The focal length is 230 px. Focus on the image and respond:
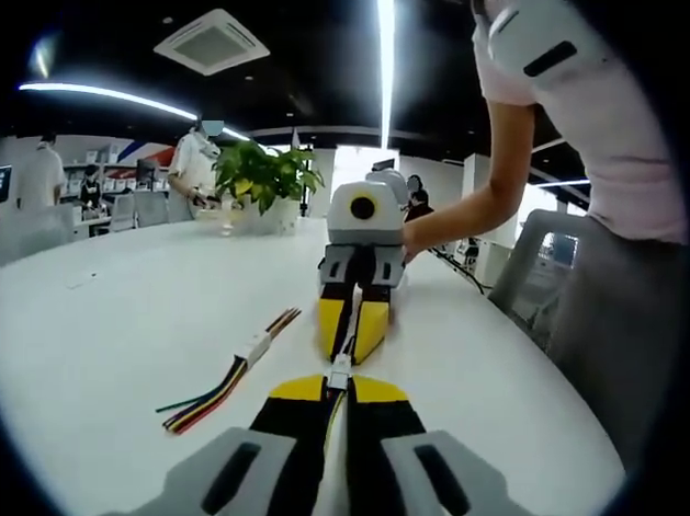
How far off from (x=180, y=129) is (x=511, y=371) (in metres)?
6.411

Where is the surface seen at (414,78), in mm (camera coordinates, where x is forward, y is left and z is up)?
(2383, -956, 2511)

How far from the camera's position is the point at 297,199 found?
2.399 ft

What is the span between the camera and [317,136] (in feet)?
16.646

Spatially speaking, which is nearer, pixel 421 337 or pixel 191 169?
pixel 421 337

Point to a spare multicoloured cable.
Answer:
(228,379)

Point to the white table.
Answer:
(102,325)

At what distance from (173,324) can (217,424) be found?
0.119m

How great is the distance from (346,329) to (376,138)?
560.8cm

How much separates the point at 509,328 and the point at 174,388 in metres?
0.320

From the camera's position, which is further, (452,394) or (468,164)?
(468,164)

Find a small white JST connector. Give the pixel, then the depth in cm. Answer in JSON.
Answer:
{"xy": [339, 375], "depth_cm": 12.1}

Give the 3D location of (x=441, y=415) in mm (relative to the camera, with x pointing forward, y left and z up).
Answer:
(102, -56, -90)

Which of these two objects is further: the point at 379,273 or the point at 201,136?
the point at 201,136

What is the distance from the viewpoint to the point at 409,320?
0.748ft

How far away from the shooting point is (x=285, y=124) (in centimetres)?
445.1

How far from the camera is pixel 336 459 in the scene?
0.230ft

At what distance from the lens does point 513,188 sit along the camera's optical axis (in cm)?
29.3

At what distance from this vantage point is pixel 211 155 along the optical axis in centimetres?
122.7

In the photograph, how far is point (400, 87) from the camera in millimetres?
2678

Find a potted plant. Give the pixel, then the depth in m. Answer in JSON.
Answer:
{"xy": [261, 172], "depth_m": 0.625}
